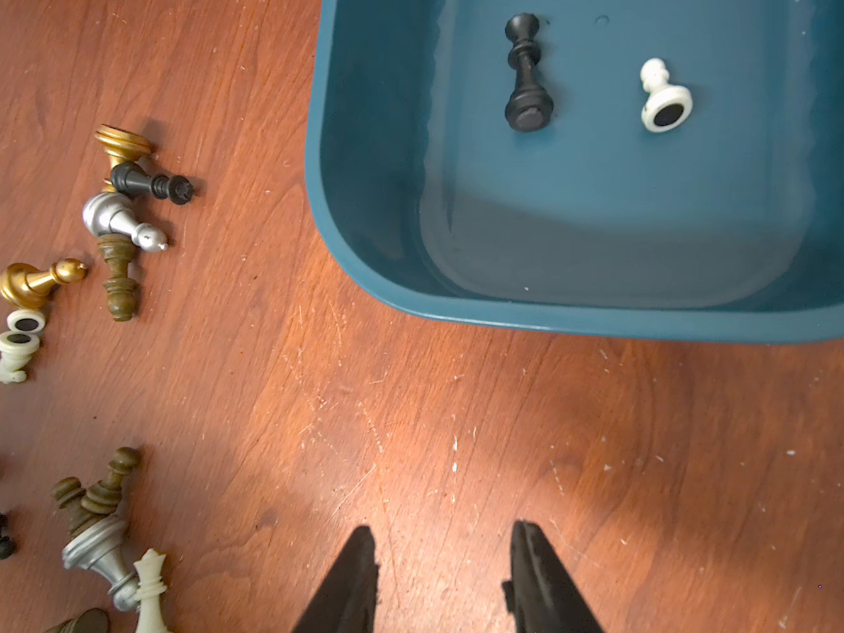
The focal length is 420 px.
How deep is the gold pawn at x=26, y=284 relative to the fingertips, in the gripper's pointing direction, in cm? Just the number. 15.0
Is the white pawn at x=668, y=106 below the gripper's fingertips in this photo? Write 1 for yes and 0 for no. 0
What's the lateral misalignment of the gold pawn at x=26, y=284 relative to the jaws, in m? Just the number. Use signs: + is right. -0.237
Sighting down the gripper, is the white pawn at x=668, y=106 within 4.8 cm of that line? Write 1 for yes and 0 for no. 0
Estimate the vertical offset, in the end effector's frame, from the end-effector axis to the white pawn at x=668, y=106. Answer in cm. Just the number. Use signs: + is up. 8.2
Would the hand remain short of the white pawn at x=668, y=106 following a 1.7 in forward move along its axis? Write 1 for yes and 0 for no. 1
